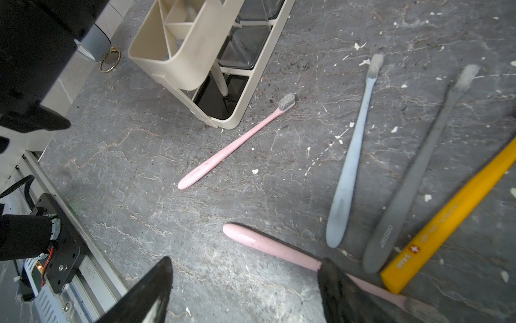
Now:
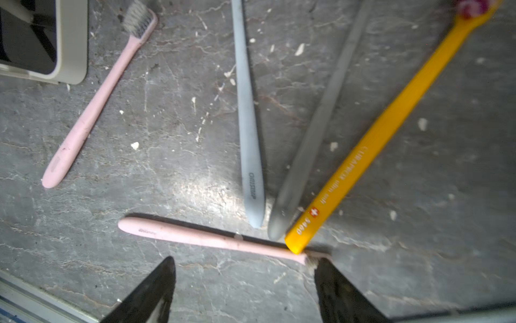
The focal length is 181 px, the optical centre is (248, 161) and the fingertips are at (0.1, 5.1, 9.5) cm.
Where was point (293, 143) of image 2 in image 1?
[388, 189]
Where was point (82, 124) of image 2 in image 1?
[226, 150]
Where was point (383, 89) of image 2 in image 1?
[468, 162]
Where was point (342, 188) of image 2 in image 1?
[441, 232]
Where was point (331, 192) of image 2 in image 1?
[431, 233]
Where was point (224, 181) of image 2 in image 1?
[323, 209]
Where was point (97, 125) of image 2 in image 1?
[232, 154]
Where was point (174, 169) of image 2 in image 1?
[281, 193]
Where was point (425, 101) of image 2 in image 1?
[511, 175]
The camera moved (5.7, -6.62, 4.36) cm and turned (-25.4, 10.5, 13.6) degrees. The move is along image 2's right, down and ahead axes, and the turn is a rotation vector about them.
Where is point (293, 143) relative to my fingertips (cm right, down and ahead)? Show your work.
In image 1: (388, 189)
Lens distortion: small
Corrected for the turn = (388, 189) rotated by (25.4, -10.5, -13.6) degrees = (341, 80)
Parallax in y = 80 − 143 = -63 px
Pixels from centre = 80 − 161 = -81 px
Depth = (focal length × move down − pixels from centre × move ahead) ÷ parallax = (181 × (-6.62) − (-81) × 4.36) ÷ (-63) = (-1198.22 − (-353.16)) ÷ (-63) = -845.06 ÷ (-63) = 13.4 cm
Right of the camera = (x − centre x) × depth ÷ focal length = (293 − 248) × 13.4 ÷ 181 = 3.3 cm
Down from the camera = (y − centre y) × depth ÷ focal length = (143 − 161) × 13.4 ÷ 181 = -1.3 cm
From the fingertips = (right, down, depth) − fingertips = (3.3, -1.3, 13.4) − (0.1, 5.1, 9.5) = (3.2, -6.4, 3.9) cm
Would the fingertips close on that exact spot? no
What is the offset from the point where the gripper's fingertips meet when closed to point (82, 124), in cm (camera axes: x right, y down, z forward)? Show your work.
In image 1: (226, 150)
Lens distortion: small
Corrected for the turn = (226, 150) rotated by (25.4, -10.5, -13.6) degrees = (172, 71)
Parallax in x = 172 − 82 = 90 px
Pixels from centre = 172 − 248 = -76 px
Depth = (focal length × move right − pixels from centre × move ahead) ÷ parallax = (181 × 5.7 − (-76) × 4.36) ÷ 90 = (1031.7 − (-331.36)) ÷ 90 = 1363.06 ÷ 90 = 15.1 cm
Right of the camera ≈ -13.9 cm
Down from the camera ≈ -2.9 cm
From the fingertips = (right, down, depth) − fingertips = (-13.9, -2.9, 15.1) − (0.1, 5.1, 9.5) = (-14.0, -8.0, 5.6) cm
Would the fingertips close on that exact spot? no
